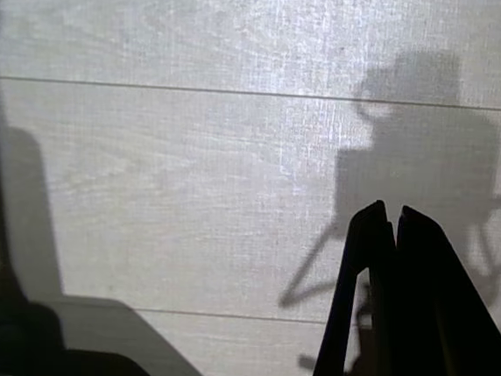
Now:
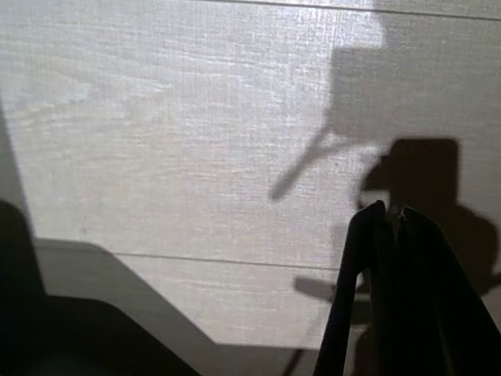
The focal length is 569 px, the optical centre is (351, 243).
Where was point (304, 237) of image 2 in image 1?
[306, 293]
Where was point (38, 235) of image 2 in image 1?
[68, 292]
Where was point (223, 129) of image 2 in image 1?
[239, 197]
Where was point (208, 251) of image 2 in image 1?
[220, 307]
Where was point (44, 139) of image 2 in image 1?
[83, 206]
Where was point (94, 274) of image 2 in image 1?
[115, 329]
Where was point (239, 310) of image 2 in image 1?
[246, 363]
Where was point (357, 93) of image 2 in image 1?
[353, 167]
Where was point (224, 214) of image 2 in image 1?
[236, 272]
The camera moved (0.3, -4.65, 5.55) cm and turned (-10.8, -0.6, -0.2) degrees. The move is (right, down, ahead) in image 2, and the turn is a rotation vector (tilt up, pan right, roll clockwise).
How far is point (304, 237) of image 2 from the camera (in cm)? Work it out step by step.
In image 1: (306, 293)
Lens distortion: small
Without the rotation = (306, 293) rotated by (10.8, 0.6, 0.2) degrees = (312, 185)
Shift in y = 185 - 237 = -52 px
Pixels from centre = 185 - 243 = -58 px
Depth = (focal length * move down - pixels from centre * move ahead) / shift = (569 * (-4.65) - (-58) * 5.55) / (-52) = (-2645.85 - (-321.9)) / (-52) = -2323.95 / (-52) = 44.7 cm
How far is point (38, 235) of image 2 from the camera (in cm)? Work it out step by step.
In image 1: (68, 292)
Lens distortion: small
Without the rotation = (68, 292) rotated by (10.8, 0.6, 0.2) degrees = (75, 183)
Shift in y = 183 - 235 = -52 px
Pixels from centre = 183 - 243 = -60 px
Depth = (focal length * move down - pixels from centre * move ahead) / shift = (569 * (-4.65) - (-60) * 5.55) / (-52) = (-2645.85 - (-333)) / (-52) = -2312.85 / (-52) = 44.5 cm
